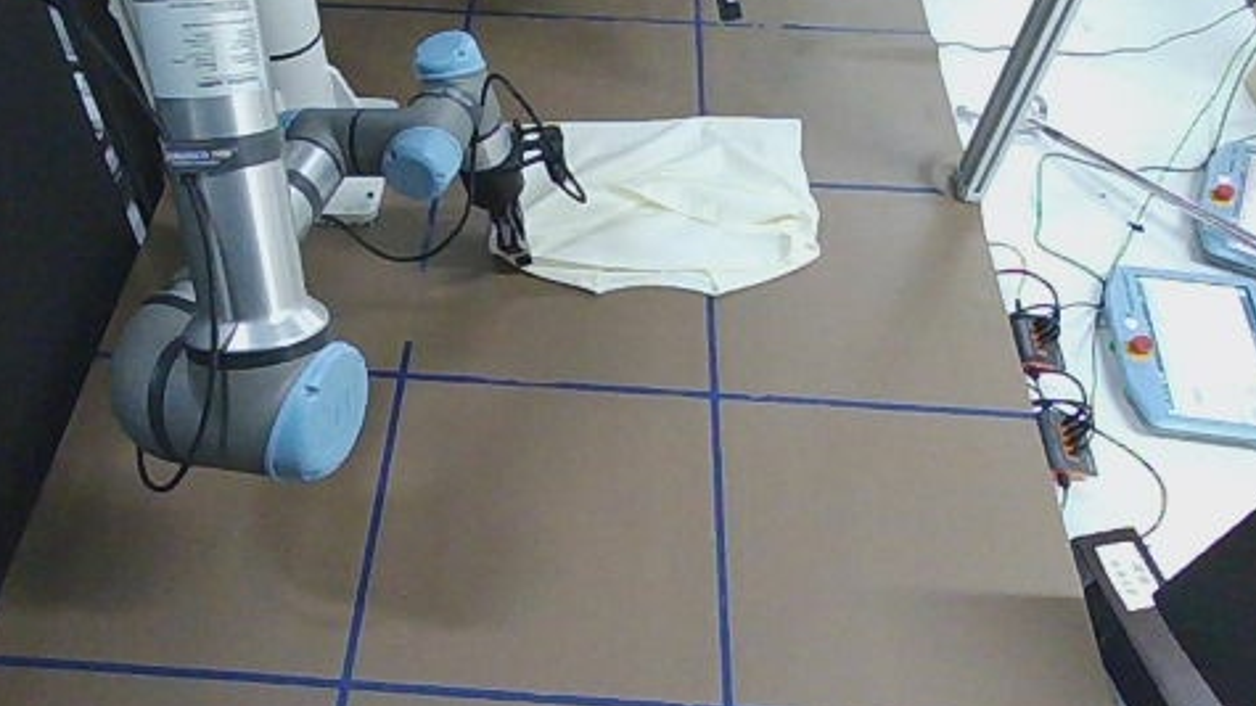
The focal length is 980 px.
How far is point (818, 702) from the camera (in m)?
1.013
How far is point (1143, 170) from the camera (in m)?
1.605
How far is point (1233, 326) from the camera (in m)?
1.416
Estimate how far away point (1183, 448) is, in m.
1.314
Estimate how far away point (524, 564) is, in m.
1.102
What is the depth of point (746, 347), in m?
1.285
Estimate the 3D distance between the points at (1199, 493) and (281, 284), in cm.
120.6
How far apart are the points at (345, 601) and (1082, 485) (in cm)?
95.2
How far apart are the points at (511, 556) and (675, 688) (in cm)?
23.1
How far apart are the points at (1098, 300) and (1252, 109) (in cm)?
62.2
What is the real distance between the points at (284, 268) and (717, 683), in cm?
61.8
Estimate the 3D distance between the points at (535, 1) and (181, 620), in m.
1.235
